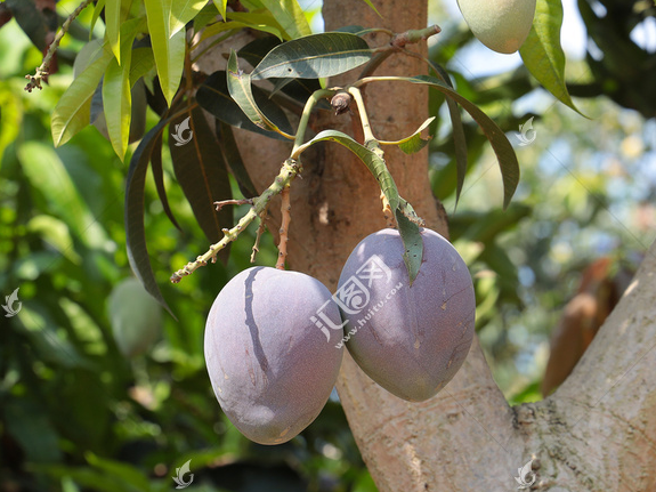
please estimate depth for the mango leaf at pixel (140, 209)
Roughly is fine. Tell me briefly.
About 82 cm.
